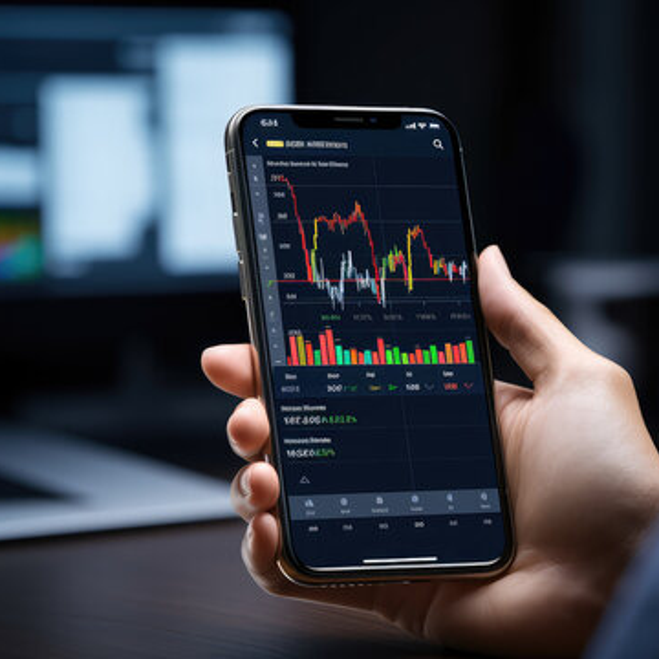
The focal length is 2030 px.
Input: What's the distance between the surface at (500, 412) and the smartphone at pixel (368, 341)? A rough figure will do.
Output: About 0.05 meters, straight-line.
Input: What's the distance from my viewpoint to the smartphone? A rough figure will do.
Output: Depth: 0.60 meters.
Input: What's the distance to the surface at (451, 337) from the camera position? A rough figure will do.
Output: The depth is 0.61 meters.
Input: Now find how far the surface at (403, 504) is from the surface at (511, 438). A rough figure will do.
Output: Approximately 0.04 meters.
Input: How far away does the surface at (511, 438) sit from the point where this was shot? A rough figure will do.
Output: The surface at (511, 438) sits about 0.61 meters away.
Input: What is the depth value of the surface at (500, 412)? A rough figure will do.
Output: Estimated at 0.62 meters.
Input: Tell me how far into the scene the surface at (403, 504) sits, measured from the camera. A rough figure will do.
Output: Roughly 0.59 meters from the viewpoint.
